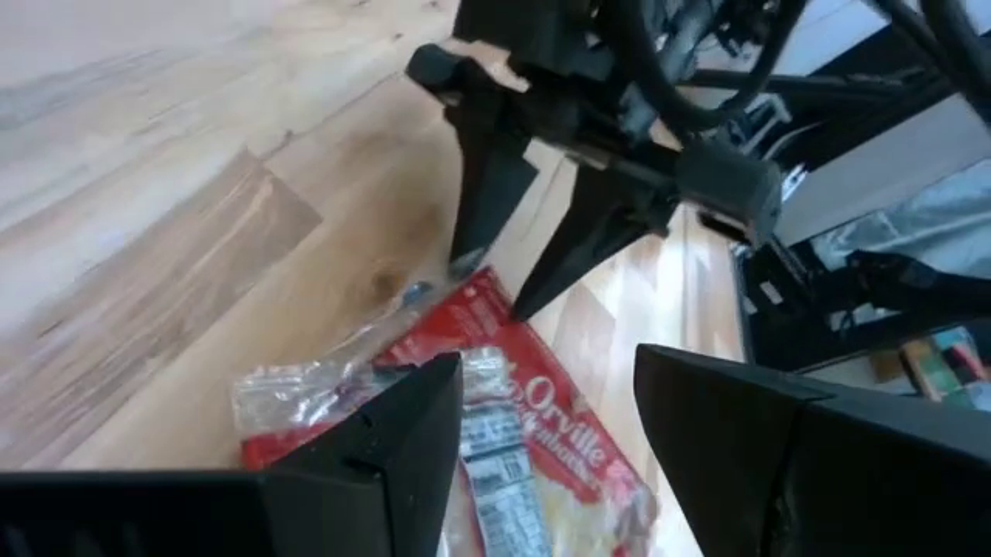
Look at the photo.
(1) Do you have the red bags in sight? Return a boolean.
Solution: True
